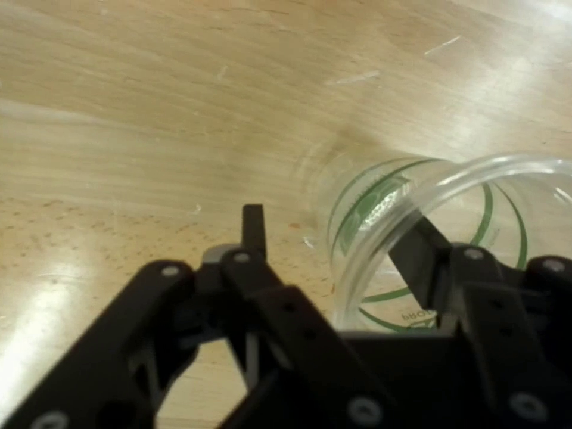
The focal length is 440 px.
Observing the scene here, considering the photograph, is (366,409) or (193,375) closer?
(366,409)

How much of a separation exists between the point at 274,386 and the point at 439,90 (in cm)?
19.0

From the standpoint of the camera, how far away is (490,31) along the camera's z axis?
0.737ft

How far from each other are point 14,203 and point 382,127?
181 mm

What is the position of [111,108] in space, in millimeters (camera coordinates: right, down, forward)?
(-80, -49, 197)

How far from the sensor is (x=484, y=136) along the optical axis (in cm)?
23.7

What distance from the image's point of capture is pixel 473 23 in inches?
8.75

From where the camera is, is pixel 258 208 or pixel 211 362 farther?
pixel 211 362

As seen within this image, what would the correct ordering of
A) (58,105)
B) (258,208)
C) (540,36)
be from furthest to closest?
(540,36) > (58,105) > (258,208)

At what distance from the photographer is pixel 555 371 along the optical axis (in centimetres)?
7.8

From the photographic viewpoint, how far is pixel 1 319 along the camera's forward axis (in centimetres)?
21.3

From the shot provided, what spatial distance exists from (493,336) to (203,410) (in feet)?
0.668

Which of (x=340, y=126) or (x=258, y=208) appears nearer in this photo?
(x=258, y=208)

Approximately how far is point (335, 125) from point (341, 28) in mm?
45

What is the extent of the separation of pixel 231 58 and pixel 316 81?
42mm

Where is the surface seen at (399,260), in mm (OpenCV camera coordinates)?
(42, 17, 165)

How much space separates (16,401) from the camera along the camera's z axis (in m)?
0.228

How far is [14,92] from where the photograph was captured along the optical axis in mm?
188

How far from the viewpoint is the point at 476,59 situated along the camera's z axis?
226 mm

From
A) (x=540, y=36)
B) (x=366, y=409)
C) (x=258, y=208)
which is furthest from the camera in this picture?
(x=540, y=36)

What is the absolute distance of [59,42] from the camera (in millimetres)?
187

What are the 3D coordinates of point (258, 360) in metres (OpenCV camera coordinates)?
(-0.007, 0.034, 0.102)

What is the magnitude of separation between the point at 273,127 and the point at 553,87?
0.491 feet
